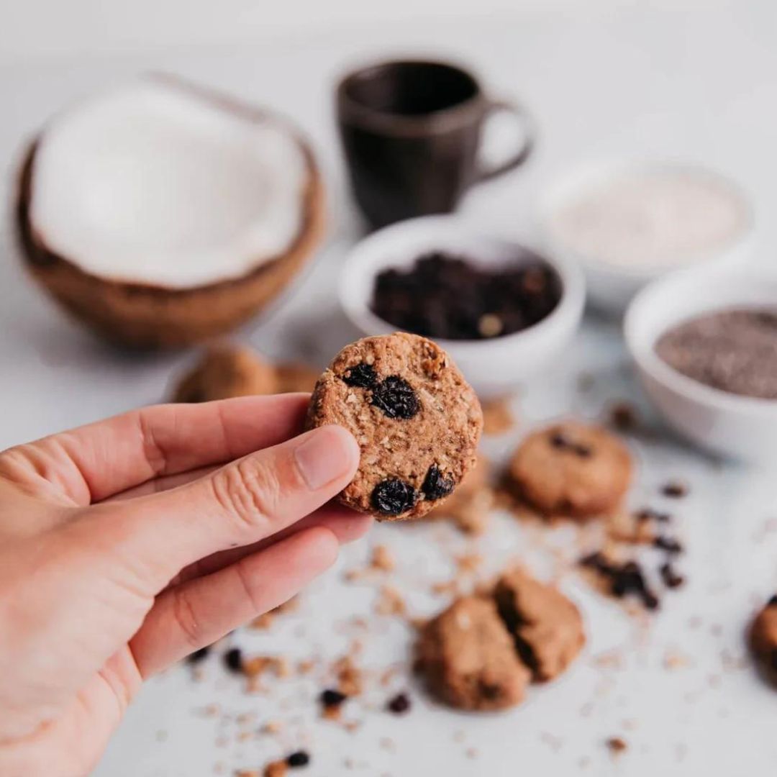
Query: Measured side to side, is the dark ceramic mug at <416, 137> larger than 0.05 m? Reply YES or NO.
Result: YES
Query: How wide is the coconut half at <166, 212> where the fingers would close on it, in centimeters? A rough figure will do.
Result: 11 cm, roughly.
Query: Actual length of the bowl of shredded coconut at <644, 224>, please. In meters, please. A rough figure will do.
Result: I'd guess 0.10 m.
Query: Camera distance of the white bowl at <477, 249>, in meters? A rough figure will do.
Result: Depth: 0.65 m.
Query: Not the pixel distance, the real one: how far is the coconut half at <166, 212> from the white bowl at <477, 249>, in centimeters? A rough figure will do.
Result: Close to 14 cm.
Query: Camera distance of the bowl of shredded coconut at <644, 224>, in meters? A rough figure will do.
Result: It's 0.67 m away.
